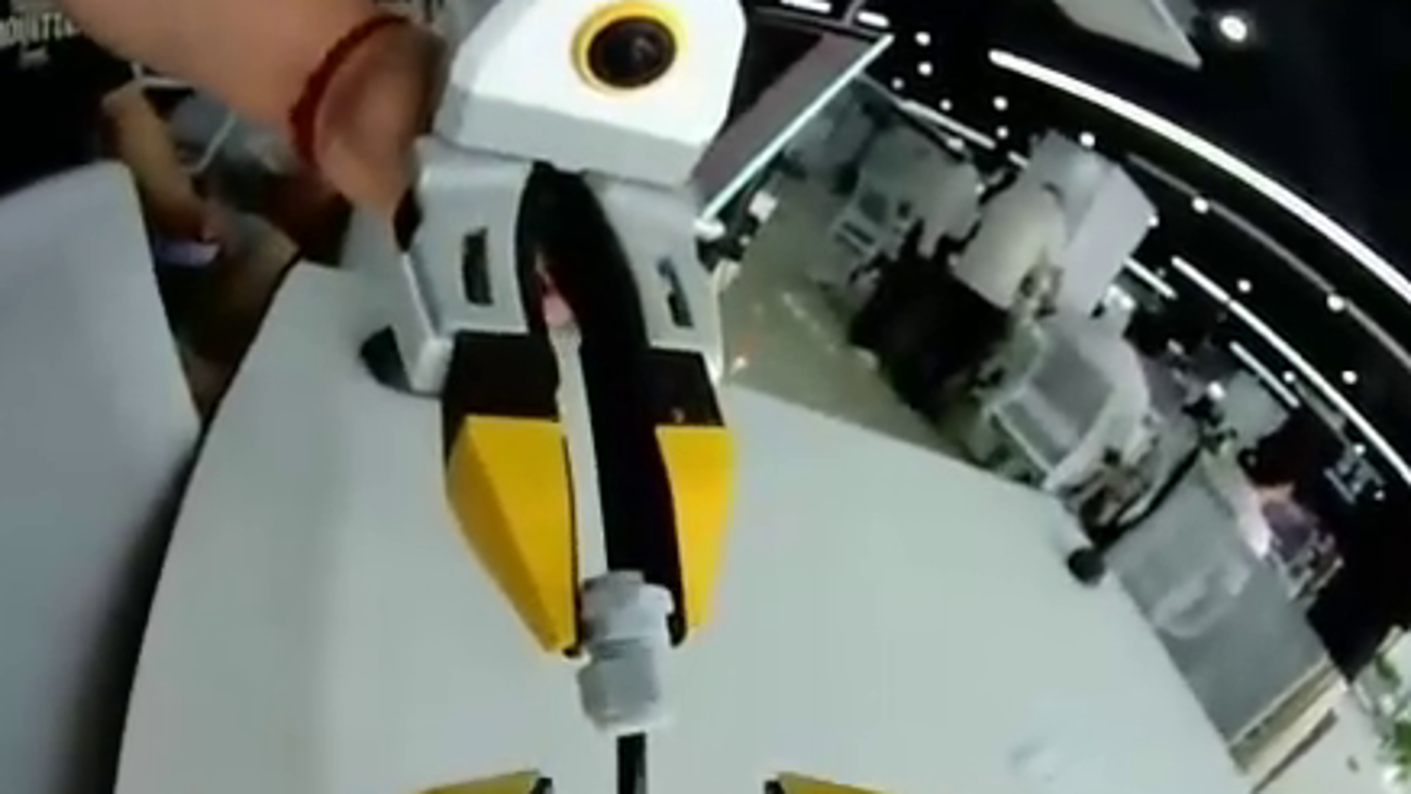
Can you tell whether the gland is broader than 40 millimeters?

No.

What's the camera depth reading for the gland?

It's roughly 129 millimeters from the lens.

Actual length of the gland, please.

Estimated 32 millimeters.

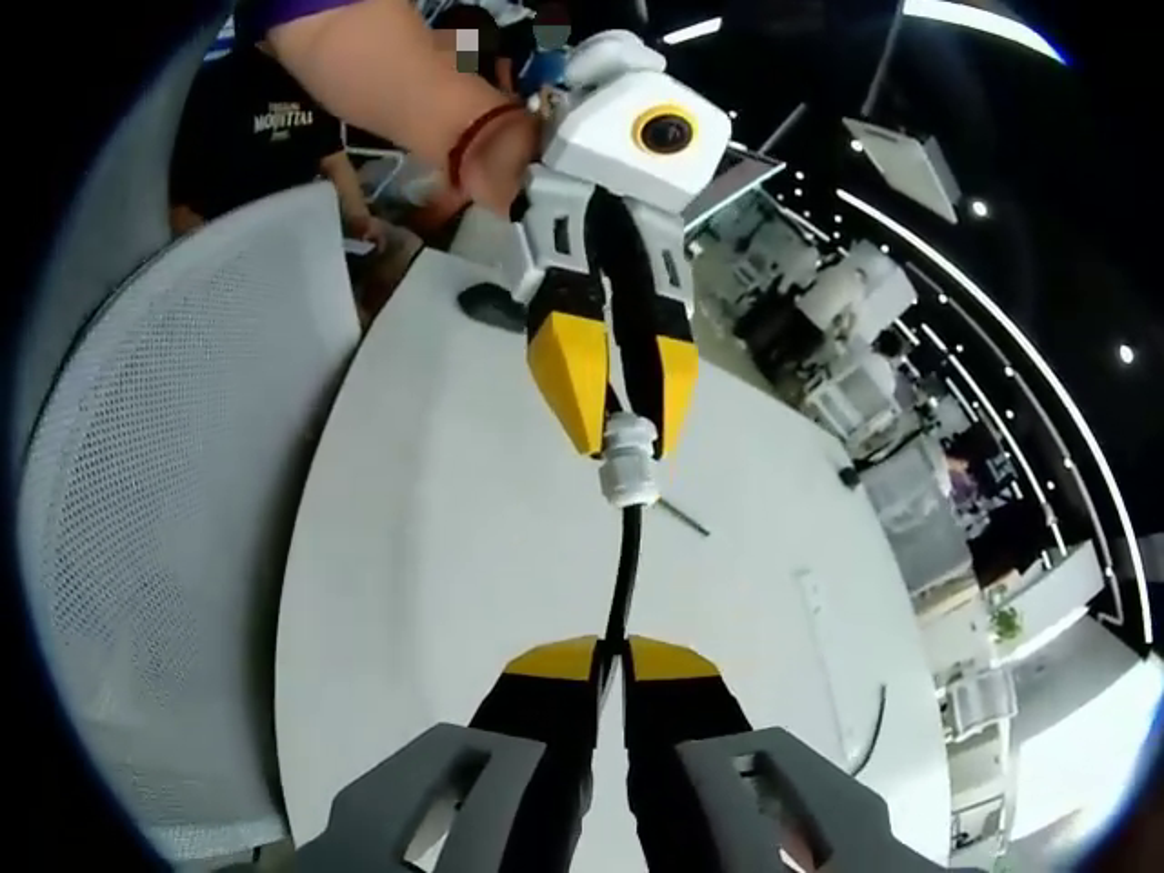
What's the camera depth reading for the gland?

It's roughly 123 millimeters from the lens.

